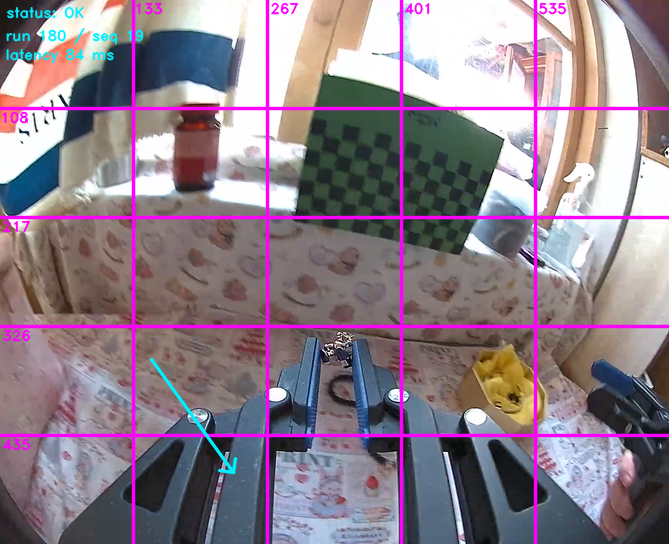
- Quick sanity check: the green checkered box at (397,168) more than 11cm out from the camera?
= yes
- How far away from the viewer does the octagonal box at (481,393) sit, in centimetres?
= 21.5
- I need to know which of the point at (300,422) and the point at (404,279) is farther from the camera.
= point at (404,279)
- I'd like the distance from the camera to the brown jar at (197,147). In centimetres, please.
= 21.6
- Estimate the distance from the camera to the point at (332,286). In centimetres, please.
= 28.6
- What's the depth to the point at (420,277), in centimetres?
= 28.3
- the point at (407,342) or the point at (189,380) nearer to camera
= point at (189,380)
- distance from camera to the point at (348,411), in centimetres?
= 22.1
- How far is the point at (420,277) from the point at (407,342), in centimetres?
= 9.8
